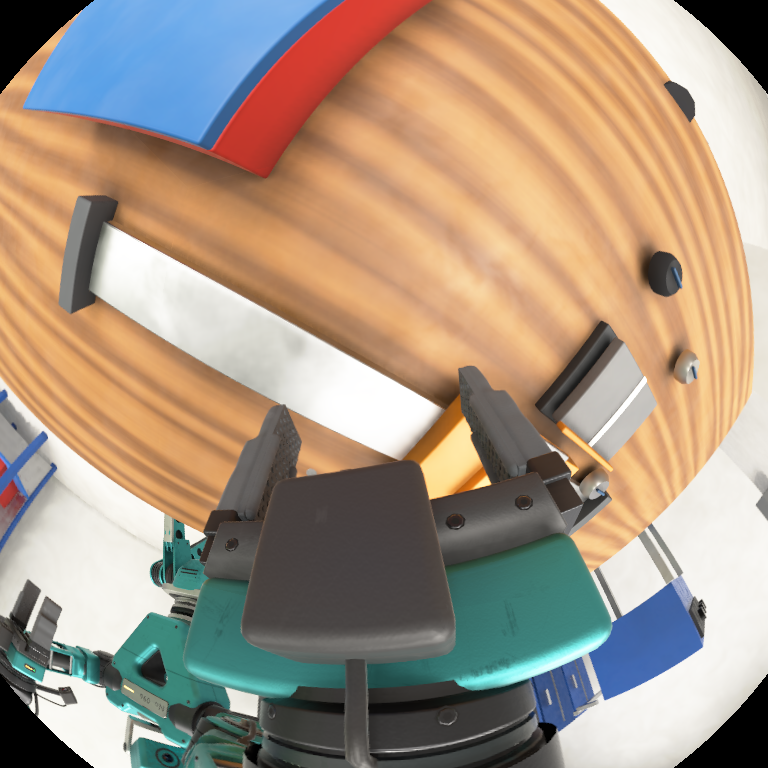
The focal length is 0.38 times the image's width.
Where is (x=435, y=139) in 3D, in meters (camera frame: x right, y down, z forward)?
(0.034, -0.164, 0.144)

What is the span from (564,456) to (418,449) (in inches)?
5.42

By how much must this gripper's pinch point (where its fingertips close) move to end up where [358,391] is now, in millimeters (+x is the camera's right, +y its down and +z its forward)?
(-14, -7, 59)

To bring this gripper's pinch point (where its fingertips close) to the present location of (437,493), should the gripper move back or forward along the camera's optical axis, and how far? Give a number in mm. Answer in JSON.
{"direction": "forward", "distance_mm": 84}

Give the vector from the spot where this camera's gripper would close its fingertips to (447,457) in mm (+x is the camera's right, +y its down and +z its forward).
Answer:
(55, 45, 63)

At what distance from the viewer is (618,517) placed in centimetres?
41.4

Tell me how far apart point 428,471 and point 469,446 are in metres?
0.039

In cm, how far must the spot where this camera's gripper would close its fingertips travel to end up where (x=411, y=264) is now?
10.2

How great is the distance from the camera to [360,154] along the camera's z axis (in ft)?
0.484

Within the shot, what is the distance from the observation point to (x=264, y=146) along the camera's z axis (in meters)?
0.115

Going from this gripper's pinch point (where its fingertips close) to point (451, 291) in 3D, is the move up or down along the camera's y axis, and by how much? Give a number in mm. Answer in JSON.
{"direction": "up", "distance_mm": 79}

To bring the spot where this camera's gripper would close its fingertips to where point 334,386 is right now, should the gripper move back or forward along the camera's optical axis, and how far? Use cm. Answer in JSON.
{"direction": "forward", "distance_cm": 5.6}

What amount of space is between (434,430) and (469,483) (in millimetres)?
58

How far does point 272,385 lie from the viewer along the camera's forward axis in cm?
21.0

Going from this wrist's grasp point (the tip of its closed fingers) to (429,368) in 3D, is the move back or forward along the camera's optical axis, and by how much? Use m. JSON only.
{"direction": "forward", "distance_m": 0.068}

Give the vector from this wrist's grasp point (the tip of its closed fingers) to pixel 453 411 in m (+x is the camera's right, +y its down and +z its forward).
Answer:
(0.058, 0.008, 0.060)

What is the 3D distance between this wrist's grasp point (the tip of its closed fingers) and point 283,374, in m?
0.087

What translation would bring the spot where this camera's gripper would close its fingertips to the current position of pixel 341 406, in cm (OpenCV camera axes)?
(-2.8, 0.5, 6.5)

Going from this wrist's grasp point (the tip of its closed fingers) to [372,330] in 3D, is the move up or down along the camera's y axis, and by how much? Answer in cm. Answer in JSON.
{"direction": "up", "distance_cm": 5.2}

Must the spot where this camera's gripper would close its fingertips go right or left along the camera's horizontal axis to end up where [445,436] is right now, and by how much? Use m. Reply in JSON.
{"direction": "right", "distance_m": 0.051}
